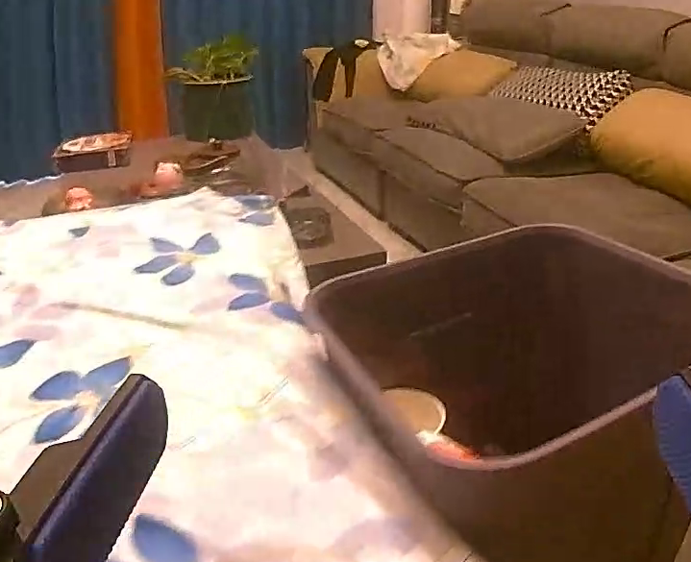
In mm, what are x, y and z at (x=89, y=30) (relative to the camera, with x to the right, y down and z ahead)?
(-1416, -1302, 2799)

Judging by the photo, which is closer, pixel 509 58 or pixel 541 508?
pixel 541 508

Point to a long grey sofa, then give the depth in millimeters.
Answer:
(604, 187), 1570 millimeters

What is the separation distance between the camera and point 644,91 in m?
1.684

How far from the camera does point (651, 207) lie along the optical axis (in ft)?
4.619

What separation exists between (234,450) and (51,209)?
3.690ft

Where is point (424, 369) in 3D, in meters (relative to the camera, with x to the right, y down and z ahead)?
(0.061, 0.070, 0.466)

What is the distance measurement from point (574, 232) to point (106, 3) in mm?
3106

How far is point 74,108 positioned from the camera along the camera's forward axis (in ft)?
9.608

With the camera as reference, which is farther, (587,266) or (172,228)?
(172,228)

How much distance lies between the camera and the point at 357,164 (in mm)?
2379

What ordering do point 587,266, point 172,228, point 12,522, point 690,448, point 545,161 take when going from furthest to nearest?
point 545,161
point 172,228
point 587,266
point 690,448
point 12,522

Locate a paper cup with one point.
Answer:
(417,408)

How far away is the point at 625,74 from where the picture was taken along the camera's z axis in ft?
5.770

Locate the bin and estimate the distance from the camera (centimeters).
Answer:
[556, 514], 25.4 centimeters

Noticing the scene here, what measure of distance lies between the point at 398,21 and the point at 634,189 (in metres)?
2.059

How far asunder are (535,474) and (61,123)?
3.300 metres

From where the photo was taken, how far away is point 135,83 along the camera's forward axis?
2984 millimetres

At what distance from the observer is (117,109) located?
3.023m

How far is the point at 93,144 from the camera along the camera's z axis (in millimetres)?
1775
